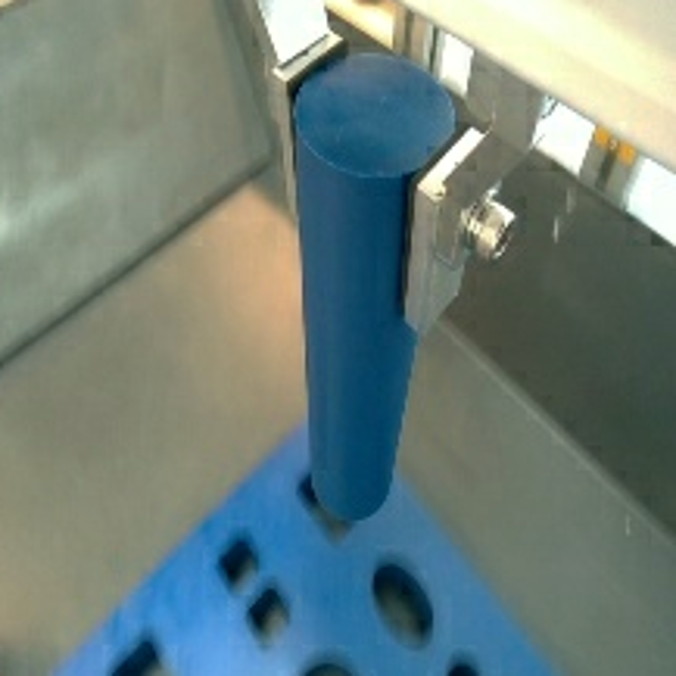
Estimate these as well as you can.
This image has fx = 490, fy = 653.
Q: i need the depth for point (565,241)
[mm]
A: 355 mm
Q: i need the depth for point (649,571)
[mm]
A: 366 mm
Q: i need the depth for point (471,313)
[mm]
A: 450 mm
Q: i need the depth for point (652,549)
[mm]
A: 374 mm
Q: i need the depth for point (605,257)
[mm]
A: 339 mm
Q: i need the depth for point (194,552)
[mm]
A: 321 mm
